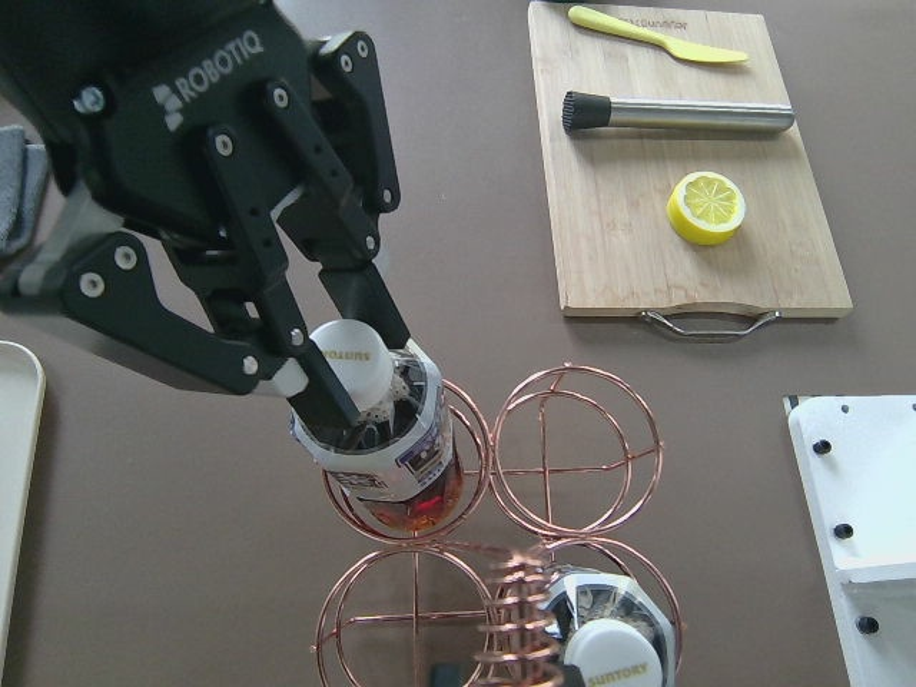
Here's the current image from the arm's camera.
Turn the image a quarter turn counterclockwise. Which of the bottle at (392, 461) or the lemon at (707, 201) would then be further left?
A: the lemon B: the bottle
A
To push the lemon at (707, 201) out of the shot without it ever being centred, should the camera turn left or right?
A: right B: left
B
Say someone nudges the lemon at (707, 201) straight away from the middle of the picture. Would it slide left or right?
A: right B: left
A
